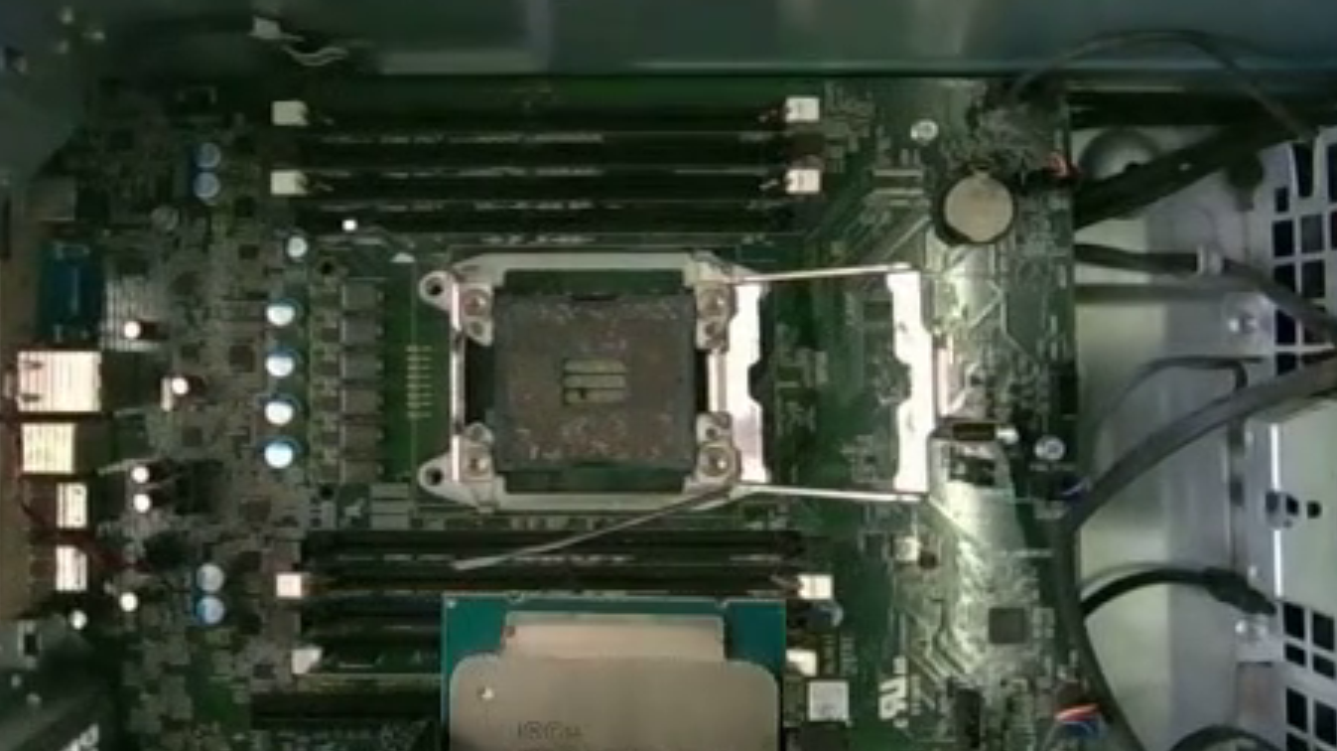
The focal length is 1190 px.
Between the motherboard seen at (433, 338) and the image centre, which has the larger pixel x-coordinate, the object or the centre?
the centre

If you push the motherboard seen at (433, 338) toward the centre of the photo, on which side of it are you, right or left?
left

